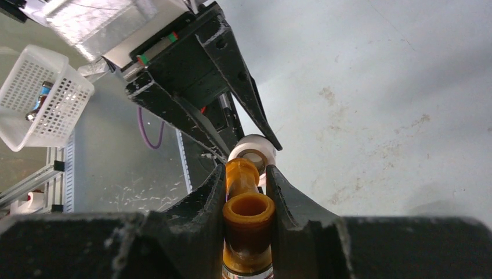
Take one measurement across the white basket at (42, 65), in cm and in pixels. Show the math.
Real size ≈ 26.0 cm
Edges: (15, 151), (65, 55)
Apparent size = √((65 − 15)² + (151 − 55)²) = 108 px
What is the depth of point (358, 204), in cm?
35.8
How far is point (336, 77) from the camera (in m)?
0.428
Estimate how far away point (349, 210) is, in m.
0.361
